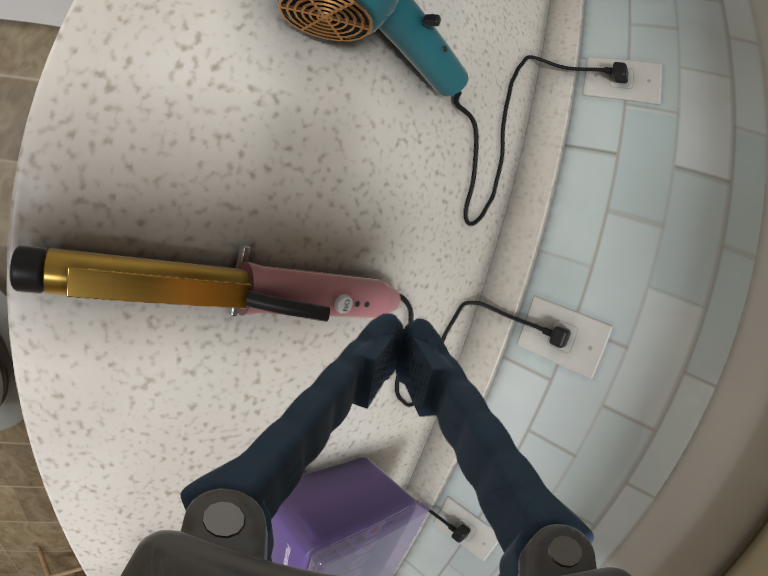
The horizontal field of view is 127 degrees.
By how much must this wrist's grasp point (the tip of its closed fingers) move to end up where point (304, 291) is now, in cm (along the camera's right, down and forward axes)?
(-6.2, -2.6, 5.7)

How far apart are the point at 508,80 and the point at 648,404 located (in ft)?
1.413

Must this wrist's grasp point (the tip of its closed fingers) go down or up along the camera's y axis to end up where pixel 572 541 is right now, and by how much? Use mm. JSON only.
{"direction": "down", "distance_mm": 32}

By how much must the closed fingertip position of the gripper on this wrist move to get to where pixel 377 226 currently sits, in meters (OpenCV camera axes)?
(-0.014, -0.083, 0.131)

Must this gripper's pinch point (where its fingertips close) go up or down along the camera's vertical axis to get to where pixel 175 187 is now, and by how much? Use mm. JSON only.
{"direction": "up", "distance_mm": 91}

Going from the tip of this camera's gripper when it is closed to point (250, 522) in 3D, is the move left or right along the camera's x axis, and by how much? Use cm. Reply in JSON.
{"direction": "left", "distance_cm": 3.5}

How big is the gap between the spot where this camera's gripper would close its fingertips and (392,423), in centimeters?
29.3

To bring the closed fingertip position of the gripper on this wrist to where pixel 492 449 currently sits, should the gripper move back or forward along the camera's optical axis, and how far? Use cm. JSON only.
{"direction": "back", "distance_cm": 7.9}

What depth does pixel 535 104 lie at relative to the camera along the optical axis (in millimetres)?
416

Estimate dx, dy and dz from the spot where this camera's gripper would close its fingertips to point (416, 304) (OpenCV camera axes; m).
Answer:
(0.028, -0.010, 0.205)

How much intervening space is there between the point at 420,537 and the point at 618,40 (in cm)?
86.0

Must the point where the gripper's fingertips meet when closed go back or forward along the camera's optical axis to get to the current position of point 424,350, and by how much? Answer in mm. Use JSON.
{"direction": "back", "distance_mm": 29}

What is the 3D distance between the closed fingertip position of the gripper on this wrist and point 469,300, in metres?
0.300

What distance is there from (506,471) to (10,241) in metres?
0.266

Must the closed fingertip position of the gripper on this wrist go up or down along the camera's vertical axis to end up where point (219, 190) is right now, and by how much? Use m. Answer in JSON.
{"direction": "up", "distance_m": 0.092}

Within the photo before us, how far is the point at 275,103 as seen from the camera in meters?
0.207

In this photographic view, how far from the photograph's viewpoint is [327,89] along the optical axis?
0.228m

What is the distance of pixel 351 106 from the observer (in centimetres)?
24.7

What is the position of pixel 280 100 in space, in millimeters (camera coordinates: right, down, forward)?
(-72, -130, 208)

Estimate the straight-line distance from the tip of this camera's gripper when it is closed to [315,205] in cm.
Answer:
13.7
